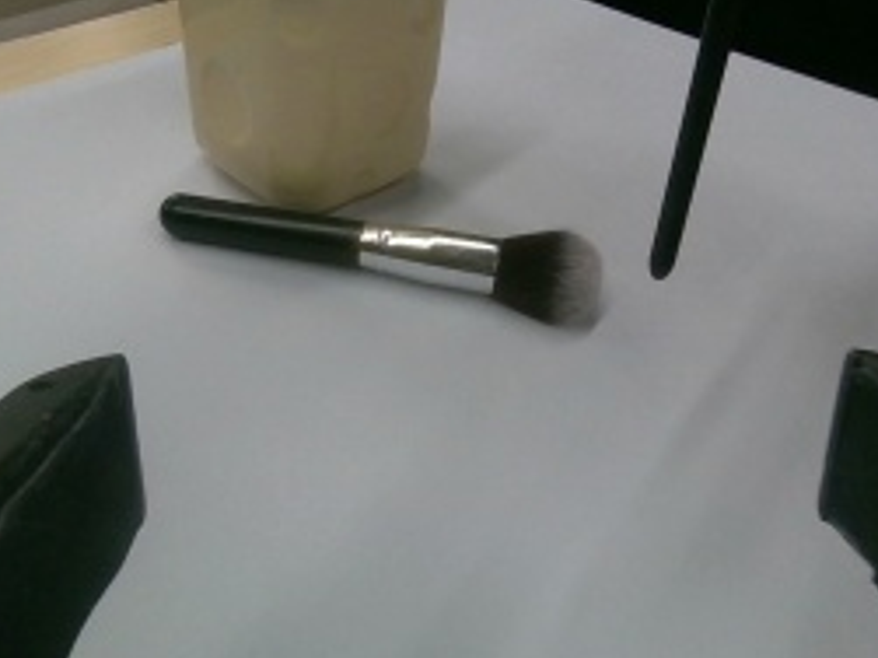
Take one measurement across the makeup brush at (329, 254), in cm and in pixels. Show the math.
Real span ≈ 15.5 cm
Endpoints: (184, 240), (598, 282)
Apparent span = √((598 - 184)² + (282 - 240)²) = 416 px
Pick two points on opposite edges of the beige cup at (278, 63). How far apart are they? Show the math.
Real span ≈ 9.5 cm
Endpoints: (187, 63), (435, 63)
Apparent span = 435 - 187 = 248 px
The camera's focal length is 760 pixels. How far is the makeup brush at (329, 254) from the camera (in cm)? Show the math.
Depth = focal length · real span / apparent span = 760 · 15.5 / 416 = 28.3 cm
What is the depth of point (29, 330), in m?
0.248
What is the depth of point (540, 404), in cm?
24.6
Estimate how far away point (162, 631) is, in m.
0.180
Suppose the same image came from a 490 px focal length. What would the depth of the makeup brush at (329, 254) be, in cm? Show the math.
Depth = focal length · real span / apparent span = 490 · 15.5 / 416 = 18.3 cm
